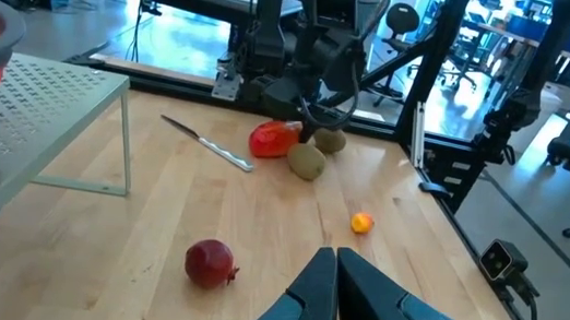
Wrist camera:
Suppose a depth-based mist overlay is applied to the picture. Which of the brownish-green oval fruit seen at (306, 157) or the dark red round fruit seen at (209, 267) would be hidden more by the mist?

the brownish-green oval fruit

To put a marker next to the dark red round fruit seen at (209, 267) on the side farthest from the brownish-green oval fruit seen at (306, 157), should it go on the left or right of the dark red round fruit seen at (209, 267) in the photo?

left

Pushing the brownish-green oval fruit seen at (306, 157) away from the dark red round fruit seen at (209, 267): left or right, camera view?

right

